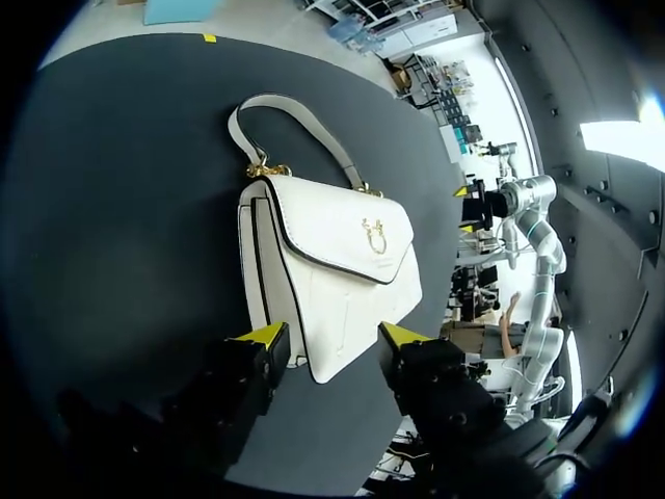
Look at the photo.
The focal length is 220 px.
What is the distance between the camera and the surface at <169, 319>?
(A) 38.3 cm (B) 10.9 cm (C) 71.6 cm (D) 20.5 cm
B
Based on this photo, what's the distance between the surface at <473, 128> and the surface at <357, 122>?
(A) 507.2 cm (B) 255.2 cm (C) 1008.0 cm
A
how far apart the surface at <394, 417> and the surface at <193, 337>
(A) 79.7 cm (B) 159.2 cm (C) 317.7 cm (D) 40.0 cm
D
checking depth order, the surface at <394, 417> or the surface at <316, 167> nearer the camera?
(A) the surface at <316, 167> (B) the surface at <394, 417>
A
Let me know how far beyond the surface at <171, 233> the surface at <357, 122> sits along the viewing direction.
(A) 21.6 cm (B) 11.4 cm
A
Now determine: the surface at <473, 128> or the surface at <193, 337>, which is farther from the camera?
(A) the surface at <193, 337> (B) the surface at <473, 128>
B
How far is the surface at <316, 167> located from the surface at <169, 319>?
(A) 72.8 cm (B) 20.8 cm (C) 38.9 cm (D) 11.1 cm
B
